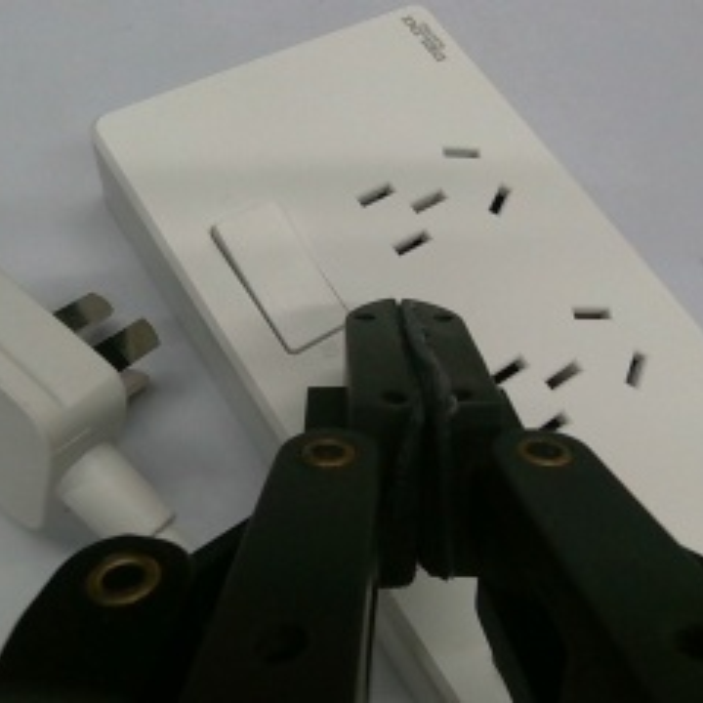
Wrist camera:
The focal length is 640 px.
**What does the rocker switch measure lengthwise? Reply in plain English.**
The overall length of the rocker switch works out to 2.9 cm.

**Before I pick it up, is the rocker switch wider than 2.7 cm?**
no

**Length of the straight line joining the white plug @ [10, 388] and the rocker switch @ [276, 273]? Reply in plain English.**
The actual distance between the white plug and the rocker switch is close to 4.8 cm.

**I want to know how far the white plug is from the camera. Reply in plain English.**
From the viewpoint of this photo, the white plug is 9.1 cm away.

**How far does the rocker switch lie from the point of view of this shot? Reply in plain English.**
Relative to the camera, the rocker switch sits at a depth of 11.7 cm.

